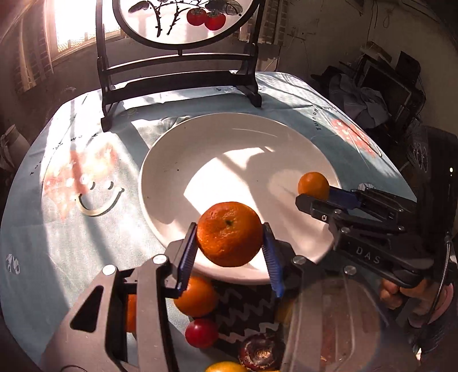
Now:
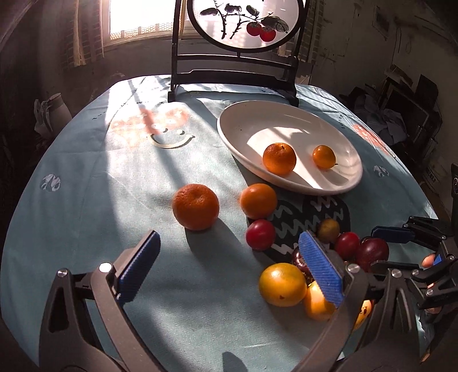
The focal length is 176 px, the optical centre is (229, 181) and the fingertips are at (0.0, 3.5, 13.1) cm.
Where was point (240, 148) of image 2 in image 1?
[173, 207]
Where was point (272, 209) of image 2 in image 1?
[212, 306]
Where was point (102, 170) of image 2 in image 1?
[44, 252]
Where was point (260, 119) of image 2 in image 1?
[206, 145]
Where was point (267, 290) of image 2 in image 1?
out of view
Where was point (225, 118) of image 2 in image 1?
[153, 162]
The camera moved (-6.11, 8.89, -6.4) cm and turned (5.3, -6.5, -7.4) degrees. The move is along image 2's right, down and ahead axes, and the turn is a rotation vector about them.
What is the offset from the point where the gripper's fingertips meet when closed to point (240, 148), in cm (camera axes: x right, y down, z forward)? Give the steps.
Match in image 1: (173, 207)
Lens distortion: small
With the camera's turn undone = (173, 207) rotated by (-5.3, 6.5, 7.4) degrees = (190, 217)
Disparity in y = 217 - 148 = 69 px
Pixels from centre = 217 - 181 = 36 px
Depth = (focal length * move down - pixels from centre * move ahead) / disparity = (176 * 8.89 - 36 * (-6.4)) / 69 = (1564.64 - (-230.4)) / 69 = 1795.04 / 69 = 26.0 cm
Right of the camera = (x - centre x) * depth / focal length = (240 - 229) * 26.0 / 176 = 1.6 cm
Down from the camera = (y - centre y) * depth / focal length = (148 - 181) * 26.0 / 176 = -4.9 cm
Offset = (right, down, depth) - fingertips = (1.6, -4.9, 26.0) - (0.0, 3.5, 13.1) = (1.6, -8.4, 12.9) cm
Is that point where the fingertips would close? no
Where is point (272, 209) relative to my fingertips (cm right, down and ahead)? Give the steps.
Match in image 1: (212, 306)
Lens distortion: too large to triangulate
Depth by eye: about 17.7 cm
Right of the camera = (x - centre x) * depth / focal length = (272 - 229) * 17.7 / 176 = 4.3 cm
Down from the camera = (y - centre y) * depth / focal length = (209 - 181) * 17.7 / 176 = 2.8 cm
Offset = (right, down, depth) - fingertips = (4.3, 2.8, 17.7) - (0.0, 3.5, 13.1) = (4.3, -0.7, 4.6) cm
Is that point where the fingertips would close? no
